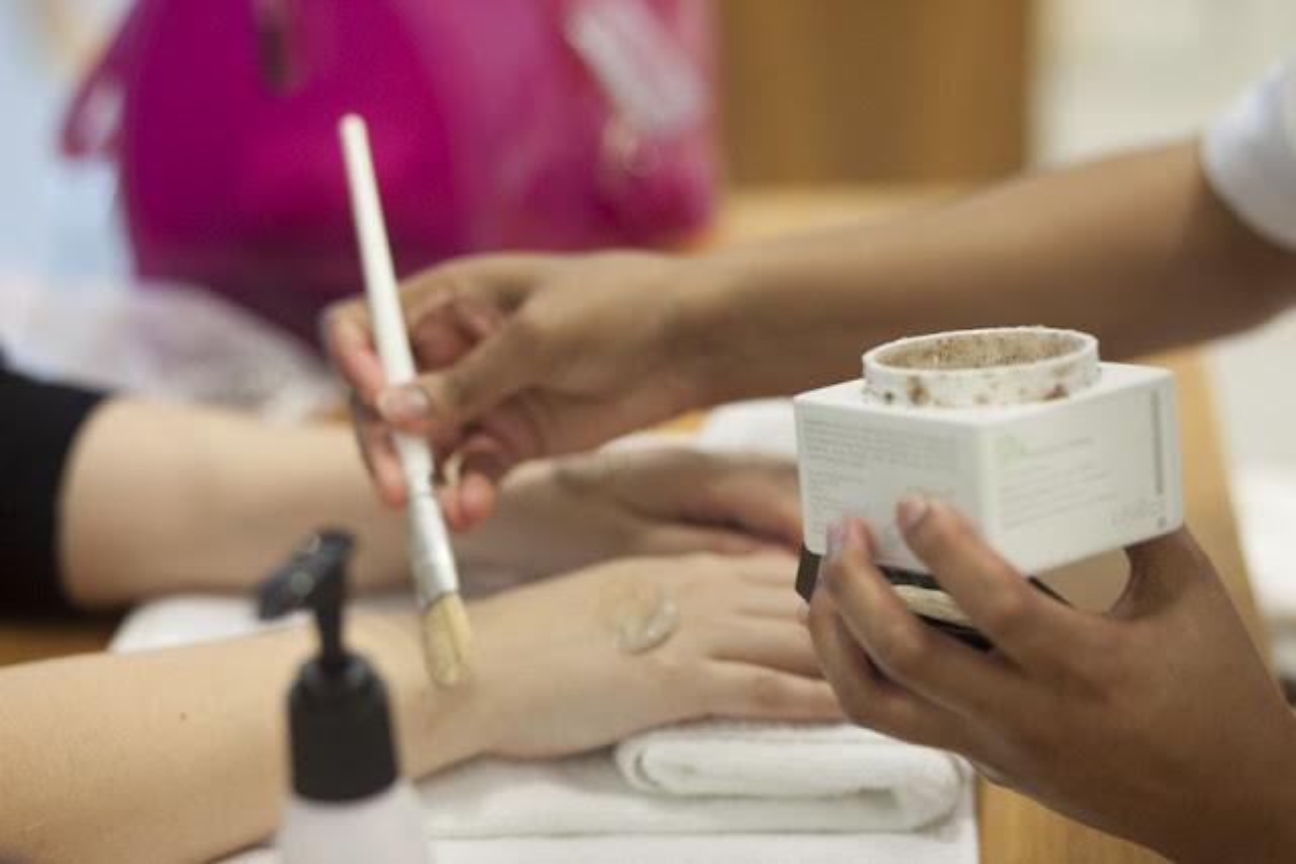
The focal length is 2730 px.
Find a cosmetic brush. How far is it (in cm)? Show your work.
Position in the image: (408, 446)
Edges: (351, 114), (452, 680)
Size in pixels = sqrt((452 - 351)^2 + (680 - 114)^2) = 575 px
Physical size: about 18.3 cm
Depth = focal length * physical size / size in pixels = 2730 * 18.3 / 575 = 86.9 cm
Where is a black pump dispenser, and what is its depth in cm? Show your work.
Position in the image: (331, 682)
Edges: (308, 541), (351, 800)
Size in pixels = sqrt((351 - 308)^2 + (800 - 541)^2) = 263 px
Physical size: about 6.1 cm
Depth = focal length * physical size / size in pixels = 2730 * 6.1 / 263 = 63.3 cm
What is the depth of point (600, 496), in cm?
98.4
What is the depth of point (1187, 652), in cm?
68.9
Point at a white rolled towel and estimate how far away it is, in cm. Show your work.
Position in the image: (796, 769)
Edges: (614, 753), (958, 786)
Size in pixels = sqrt((958 - 614)^2 + (786 - 753)^2) = 346 px
Physical size: about 10.3 cm
Depth = focal length * physical size / size in pixels = 2730 * 10.3 / 346 = 81.3 cm
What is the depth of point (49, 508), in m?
1.033
